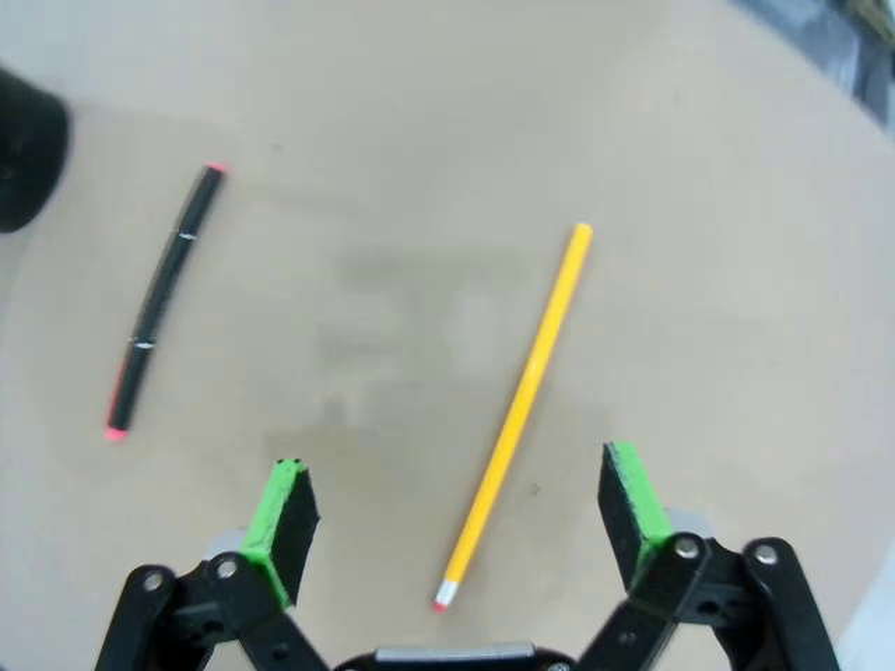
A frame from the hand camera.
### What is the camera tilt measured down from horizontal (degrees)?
85 deg

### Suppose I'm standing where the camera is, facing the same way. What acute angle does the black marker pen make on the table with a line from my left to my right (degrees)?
66 deg

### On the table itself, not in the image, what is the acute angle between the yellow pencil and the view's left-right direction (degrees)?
70 deg

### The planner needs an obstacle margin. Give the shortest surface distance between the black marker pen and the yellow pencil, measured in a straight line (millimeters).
150 mm

